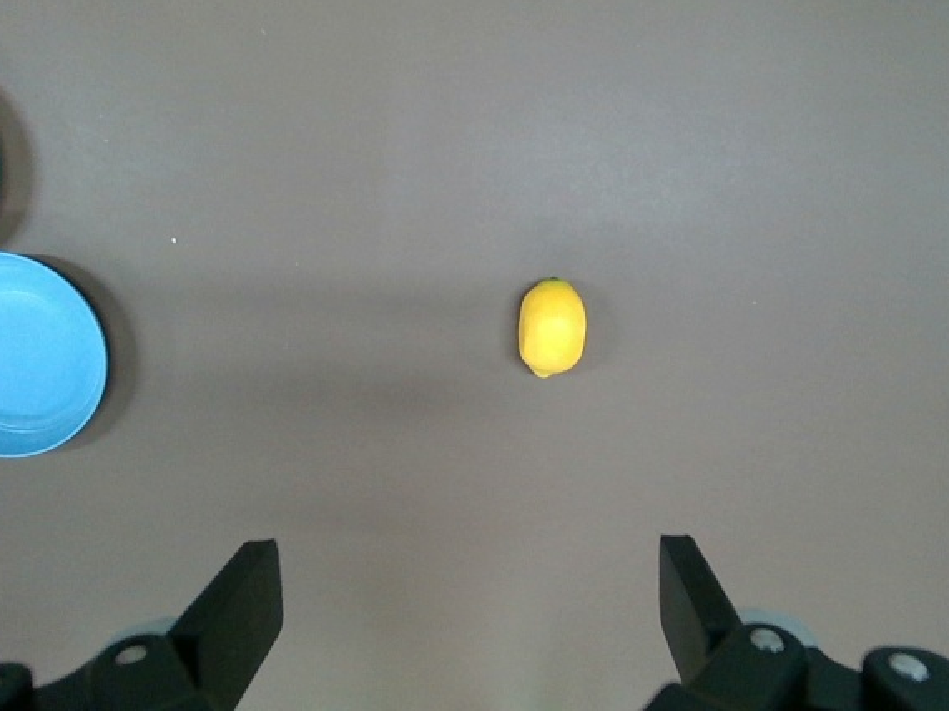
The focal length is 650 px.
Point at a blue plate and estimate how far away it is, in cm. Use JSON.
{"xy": [27, 354], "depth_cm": 61.0}
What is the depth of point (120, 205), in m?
0.599
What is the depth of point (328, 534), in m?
0.651
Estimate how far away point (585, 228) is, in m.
0.607
